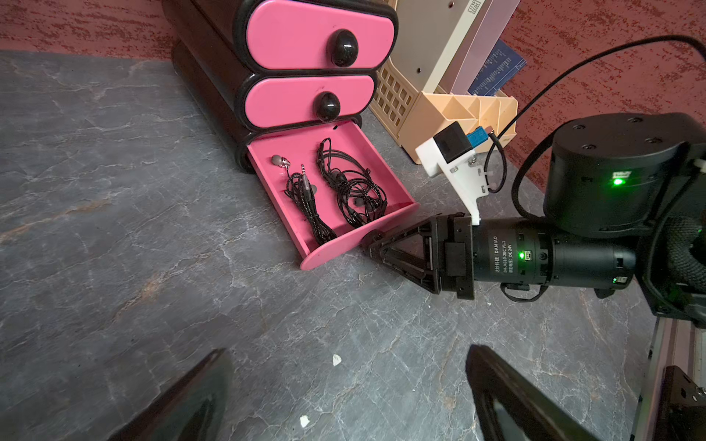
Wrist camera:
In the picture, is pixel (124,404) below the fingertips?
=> Yes.
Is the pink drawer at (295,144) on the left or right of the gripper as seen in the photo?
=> Left.
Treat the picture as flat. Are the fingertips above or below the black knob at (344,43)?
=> Below.
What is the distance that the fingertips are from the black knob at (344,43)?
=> About 24.5 cm.
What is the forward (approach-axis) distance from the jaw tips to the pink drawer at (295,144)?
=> About 29.4 cm.
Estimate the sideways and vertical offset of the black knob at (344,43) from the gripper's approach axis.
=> 0.5 cm to the left / 12.0 cm up.
